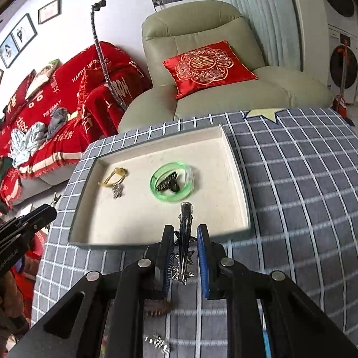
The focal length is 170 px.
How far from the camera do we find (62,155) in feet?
3.122

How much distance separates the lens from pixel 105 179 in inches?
13.69

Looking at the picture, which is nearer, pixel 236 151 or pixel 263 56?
pixel 236 151

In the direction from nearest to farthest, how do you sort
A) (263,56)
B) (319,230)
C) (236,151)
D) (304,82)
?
1. (319,230)
2. (236,151)
3. (304,82)
4. (263,56)

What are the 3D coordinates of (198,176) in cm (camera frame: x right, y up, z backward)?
(3.3, 0.3, -27.9)

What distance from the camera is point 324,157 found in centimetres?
22.5

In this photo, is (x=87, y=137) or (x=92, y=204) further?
(x=87, y=137)

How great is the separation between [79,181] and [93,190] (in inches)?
3.62

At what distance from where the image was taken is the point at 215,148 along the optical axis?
311 millimetres

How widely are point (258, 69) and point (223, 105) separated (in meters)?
0.532

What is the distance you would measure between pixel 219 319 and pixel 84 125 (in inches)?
39.45

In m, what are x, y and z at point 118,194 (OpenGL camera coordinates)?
(-0.115, -0.029, -0.305)

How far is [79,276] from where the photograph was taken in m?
0.225

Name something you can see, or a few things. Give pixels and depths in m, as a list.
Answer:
- silver star-studded clip [185,247]: 0.114 m

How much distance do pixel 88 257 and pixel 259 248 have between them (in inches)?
10.77

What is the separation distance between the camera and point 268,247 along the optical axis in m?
0.178

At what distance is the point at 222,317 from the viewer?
0.466ft

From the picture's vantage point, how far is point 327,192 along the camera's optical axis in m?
0.187
